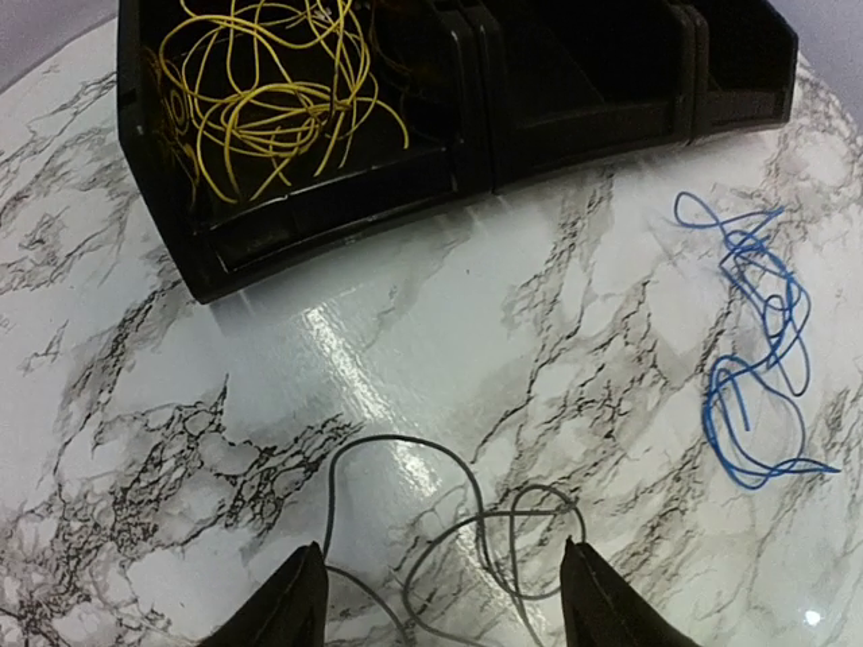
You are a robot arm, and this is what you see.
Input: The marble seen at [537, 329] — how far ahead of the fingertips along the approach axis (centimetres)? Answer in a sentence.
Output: The along-axis distance from the fingertips to the marble seen at [537, 329] works out to 11.4 cm.
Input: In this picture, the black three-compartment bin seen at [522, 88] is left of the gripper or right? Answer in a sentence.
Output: The black three-compartment bin seen at [522, 88] lies to the gripper's right.
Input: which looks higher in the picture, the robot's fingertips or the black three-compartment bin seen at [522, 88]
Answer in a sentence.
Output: In the picture, the black three-compartment bin seen at [522, 88] appears higher than the robot's fingertips.
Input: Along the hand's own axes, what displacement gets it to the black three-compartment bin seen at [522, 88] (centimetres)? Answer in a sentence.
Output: The hand-frame displacement from the fingertips to the black three-compartment bin seen at [522, 88] is 4.4 cm to the right, 11.6 cm up and 19.6 cm forward.
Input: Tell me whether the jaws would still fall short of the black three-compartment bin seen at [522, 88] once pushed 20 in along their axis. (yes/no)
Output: No.
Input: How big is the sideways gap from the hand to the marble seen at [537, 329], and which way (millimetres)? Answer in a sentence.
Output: The TCP must translate sideways to align with the marble seen at [537, 329], by 40 mm to the right.
